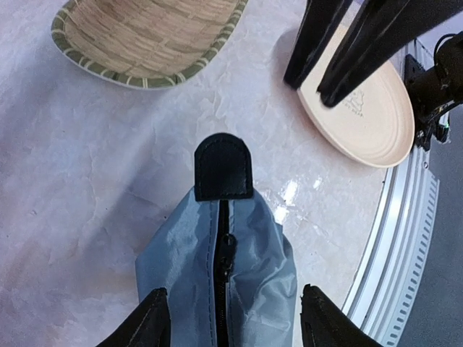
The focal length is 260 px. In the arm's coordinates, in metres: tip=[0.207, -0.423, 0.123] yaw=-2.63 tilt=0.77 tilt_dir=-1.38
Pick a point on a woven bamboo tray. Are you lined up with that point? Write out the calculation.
Woven bamboo tray: pixel (137, 43)
Spot straight below the gripper: (222, 291)
Error right in the image ≈ -0.066 m
Error up in the image ≈ 0.207 m
Image right, in the arm's axes = (cos(yaw), sin(yaw)) = (cos(-2.63), sin(-2.63)) = (-0.872, -0.490)
Image up, in the arm's axes = (-sin(yaw), cos(yaw)) = (0.490, -0.872)
Move = error right * image right + error up * image up = -0.066 * (-0.872, -0.490) + 0.207 * (0.490, -0.872) = (0.159, -0.148) m
Goal = tip + move = (0.207, -0.423) + (0.159, -0.148) = (0.366, -0.571) m
Length of the move = sqrt(0.159^2 + (-0.148)^2) = 0.217 m
Lined up (within 0.02 m)? 0.217 >= 0.02, so no
